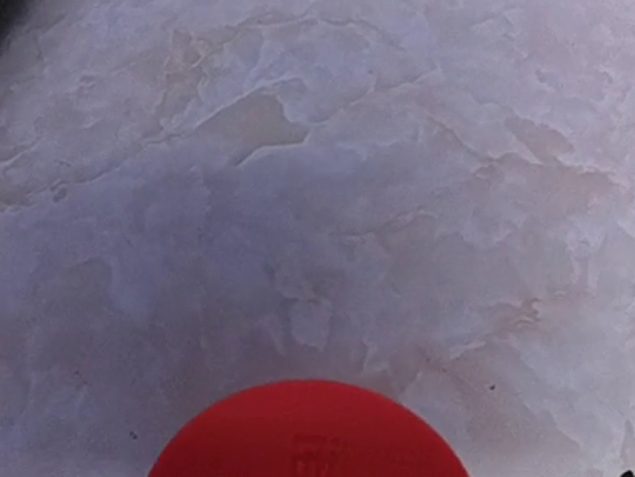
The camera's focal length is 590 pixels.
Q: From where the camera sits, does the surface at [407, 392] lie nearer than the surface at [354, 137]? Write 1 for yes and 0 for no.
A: 1
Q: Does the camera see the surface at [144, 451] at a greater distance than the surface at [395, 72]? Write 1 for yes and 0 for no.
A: 0
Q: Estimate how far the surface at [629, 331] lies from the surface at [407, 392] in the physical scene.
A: approx. 3.3 in
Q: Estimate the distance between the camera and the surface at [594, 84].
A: approx. 8.9 in
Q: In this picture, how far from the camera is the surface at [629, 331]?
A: approx. 7.4 in
